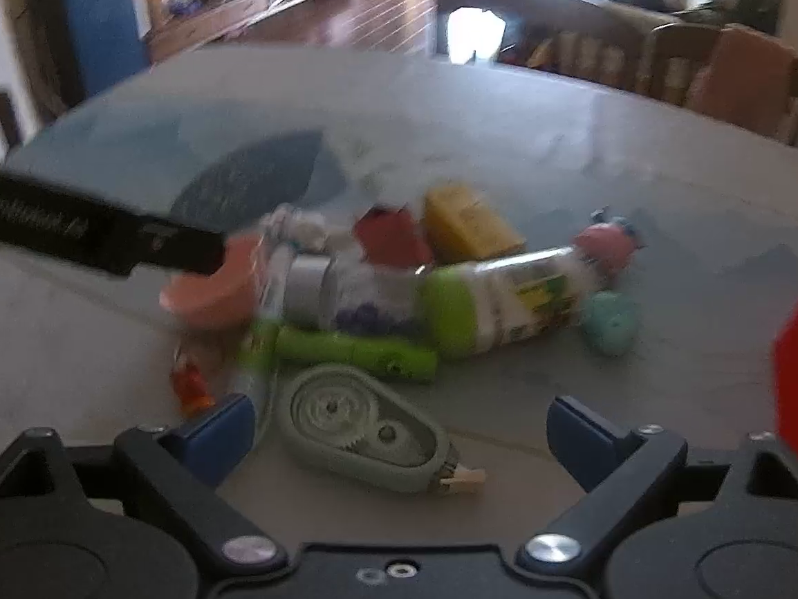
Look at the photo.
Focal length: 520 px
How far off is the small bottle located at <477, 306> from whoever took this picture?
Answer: From where the picture was taken, the small bottle located at <477, 306> is about 23.5 centimetres away.
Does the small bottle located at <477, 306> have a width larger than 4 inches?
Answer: no
